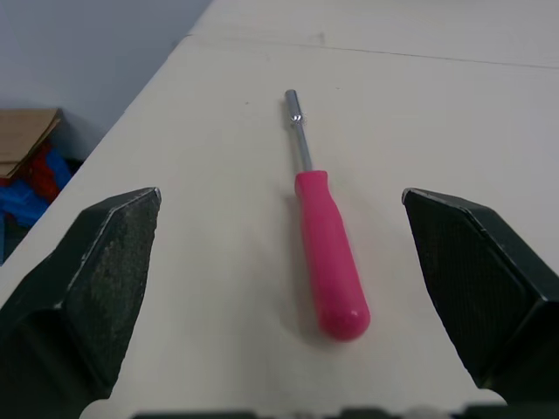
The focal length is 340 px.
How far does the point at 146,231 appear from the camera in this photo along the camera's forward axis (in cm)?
8.8

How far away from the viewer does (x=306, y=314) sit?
0.157 m

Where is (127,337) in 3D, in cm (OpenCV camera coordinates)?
(-3.4, 2.8, 7.5)

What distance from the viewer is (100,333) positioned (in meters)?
0.064

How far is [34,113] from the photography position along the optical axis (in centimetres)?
93.3

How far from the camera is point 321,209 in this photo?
0.178 m

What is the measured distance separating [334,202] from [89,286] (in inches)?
6.17

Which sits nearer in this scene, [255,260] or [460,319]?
[460,319]

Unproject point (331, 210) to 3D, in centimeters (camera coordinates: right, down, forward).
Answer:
(2.7, 0.0, 17.8)

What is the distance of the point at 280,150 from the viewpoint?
0.237 meters

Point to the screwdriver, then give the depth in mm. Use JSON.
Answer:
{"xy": [322, 253], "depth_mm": 162}

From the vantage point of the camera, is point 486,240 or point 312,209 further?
point 312,209

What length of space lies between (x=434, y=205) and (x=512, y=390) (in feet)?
0.135

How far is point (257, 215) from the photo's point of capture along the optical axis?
198 mm

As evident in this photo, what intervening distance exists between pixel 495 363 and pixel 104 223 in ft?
0.268

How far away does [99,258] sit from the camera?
6.4cm
